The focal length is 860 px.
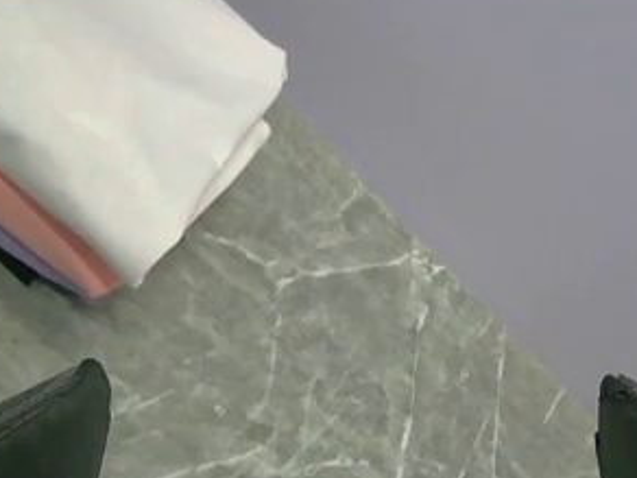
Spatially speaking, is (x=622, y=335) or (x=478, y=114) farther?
(x=622, y=335)

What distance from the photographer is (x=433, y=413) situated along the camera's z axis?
0.651 meters

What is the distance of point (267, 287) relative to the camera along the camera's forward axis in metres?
0.594

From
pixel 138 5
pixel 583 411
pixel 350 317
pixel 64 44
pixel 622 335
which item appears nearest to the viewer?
pixel 64 44

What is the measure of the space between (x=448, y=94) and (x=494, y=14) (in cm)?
7.4

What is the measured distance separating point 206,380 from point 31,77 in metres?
0.209

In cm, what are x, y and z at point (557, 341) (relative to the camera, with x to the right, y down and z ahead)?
(22.1, 9.5, 77.2)

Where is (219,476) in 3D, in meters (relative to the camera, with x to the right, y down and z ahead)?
(-0.057, 0.139, 0.497)

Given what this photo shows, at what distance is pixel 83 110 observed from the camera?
0.413m

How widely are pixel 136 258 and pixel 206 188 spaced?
0.216 feet

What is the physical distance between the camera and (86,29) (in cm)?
44.3

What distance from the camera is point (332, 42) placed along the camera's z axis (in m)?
0.667

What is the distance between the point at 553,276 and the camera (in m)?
0.730

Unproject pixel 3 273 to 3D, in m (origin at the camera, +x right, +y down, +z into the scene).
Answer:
(-0.167, 0.019, 0.468)

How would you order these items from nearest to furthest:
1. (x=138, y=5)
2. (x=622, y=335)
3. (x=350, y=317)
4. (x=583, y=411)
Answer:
(x=138, y=5), (x=350, y=317), (x=622, y=335), (x=583, y=411)

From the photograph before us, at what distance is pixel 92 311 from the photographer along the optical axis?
1.620 ft

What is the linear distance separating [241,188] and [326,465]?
0.205m

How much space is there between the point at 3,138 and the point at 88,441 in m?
0.285

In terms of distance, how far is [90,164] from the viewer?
1.338 ft

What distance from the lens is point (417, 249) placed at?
73.4 cm

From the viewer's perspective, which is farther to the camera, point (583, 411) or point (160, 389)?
point (583, 411)

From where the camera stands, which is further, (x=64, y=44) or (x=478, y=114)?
(x=478, y=114)

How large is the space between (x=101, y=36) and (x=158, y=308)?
0.540 feet
